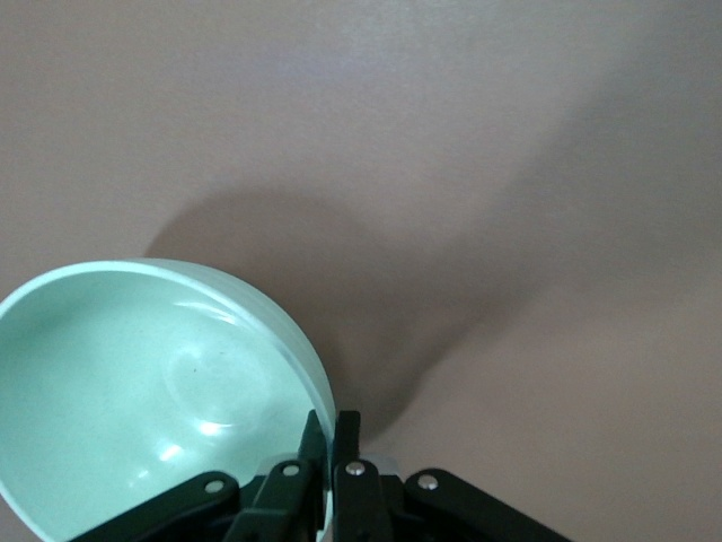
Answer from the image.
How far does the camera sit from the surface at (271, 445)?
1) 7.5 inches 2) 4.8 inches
1)

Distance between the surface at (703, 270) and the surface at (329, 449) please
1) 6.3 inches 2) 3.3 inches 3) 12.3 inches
1)

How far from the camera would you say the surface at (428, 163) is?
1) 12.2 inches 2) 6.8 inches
2)

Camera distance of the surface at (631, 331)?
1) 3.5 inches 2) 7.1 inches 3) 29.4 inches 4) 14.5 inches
2)

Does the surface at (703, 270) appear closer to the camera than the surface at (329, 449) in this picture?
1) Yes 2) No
2)

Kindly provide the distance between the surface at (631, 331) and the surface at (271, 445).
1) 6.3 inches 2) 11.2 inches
1)

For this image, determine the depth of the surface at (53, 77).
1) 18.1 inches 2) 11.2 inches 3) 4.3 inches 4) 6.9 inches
4)

